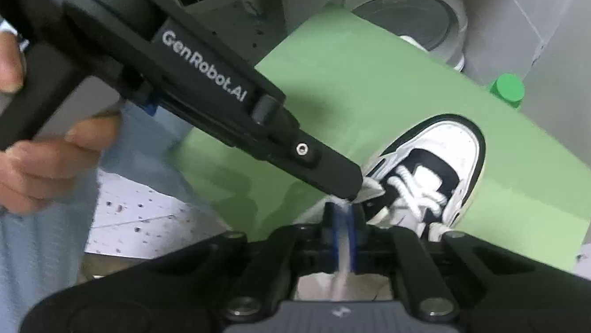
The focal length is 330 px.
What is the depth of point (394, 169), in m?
0.25
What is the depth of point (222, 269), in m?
0.07
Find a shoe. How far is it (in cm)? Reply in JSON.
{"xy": [419, 186], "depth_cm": 23.7}
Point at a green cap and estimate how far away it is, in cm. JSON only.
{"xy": [507, 86], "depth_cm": 42.5}
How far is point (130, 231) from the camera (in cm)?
64.9
